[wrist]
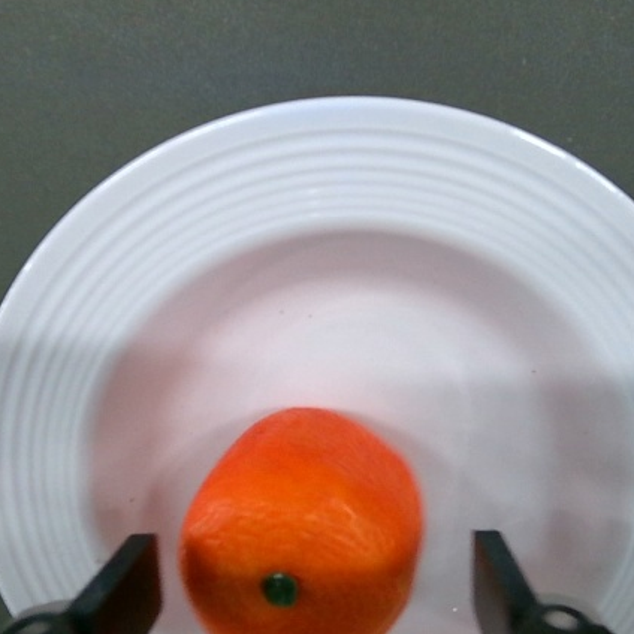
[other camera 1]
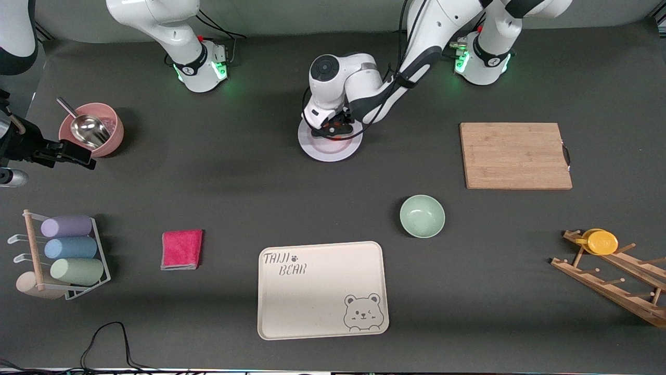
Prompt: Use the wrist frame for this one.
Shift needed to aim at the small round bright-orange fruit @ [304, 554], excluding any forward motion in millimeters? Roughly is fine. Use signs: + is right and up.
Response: (-1, 18)

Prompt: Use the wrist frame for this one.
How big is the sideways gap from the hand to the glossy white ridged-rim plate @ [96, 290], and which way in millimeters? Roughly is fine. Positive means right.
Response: -59

